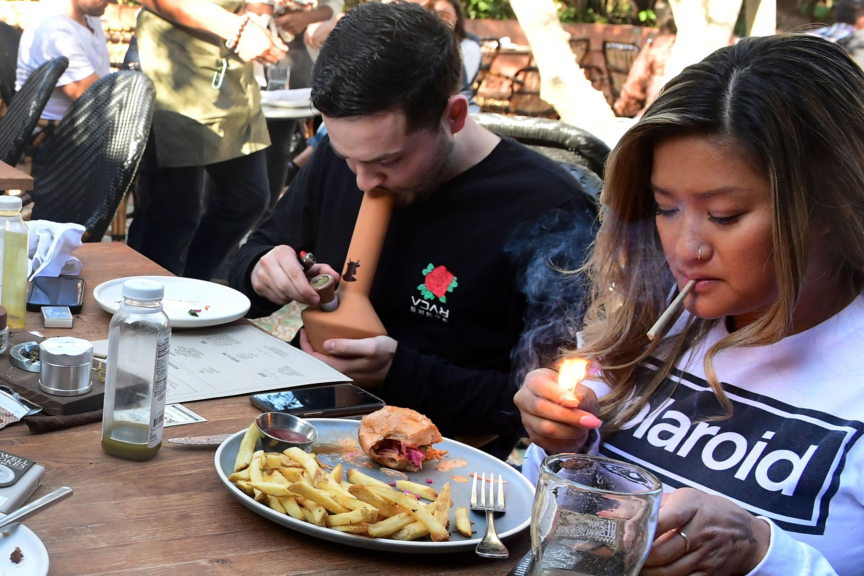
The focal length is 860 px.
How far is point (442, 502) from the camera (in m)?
1.176
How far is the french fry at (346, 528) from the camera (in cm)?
109.4
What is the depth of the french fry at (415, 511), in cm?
113.1
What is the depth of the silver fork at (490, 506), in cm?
115.3
